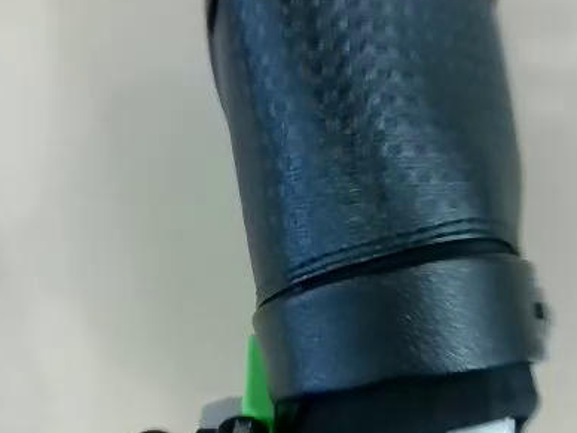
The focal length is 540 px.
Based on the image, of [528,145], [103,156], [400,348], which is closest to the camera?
[400,348]

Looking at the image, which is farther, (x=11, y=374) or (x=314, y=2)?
(x=11, y=374)

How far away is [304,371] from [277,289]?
0.017m

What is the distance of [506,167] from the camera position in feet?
0.343

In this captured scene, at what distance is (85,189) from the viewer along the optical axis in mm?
283

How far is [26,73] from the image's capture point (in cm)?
27.2

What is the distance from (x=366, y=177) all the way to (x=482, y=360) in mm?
39

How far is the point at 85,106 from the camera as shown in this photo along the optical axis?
0.886 ft

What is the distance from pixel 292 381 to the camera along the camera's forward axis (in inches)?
3.74

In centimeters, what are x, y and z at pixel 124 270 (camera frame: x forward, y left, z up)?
(29.2, 9.2, -3.0)

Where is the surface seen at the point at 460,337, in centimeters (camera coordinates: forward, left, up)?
(8.6, -2.9, -2.0)

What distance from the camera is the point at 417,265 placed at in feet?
0.302

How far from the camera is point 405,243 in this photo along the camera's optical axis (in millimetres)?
94

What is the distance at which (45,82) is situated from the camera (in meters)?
0.271

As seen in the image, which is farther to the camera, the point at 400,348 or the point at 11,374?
the point at 11,374

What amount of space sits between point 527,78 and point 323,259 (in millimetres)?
177
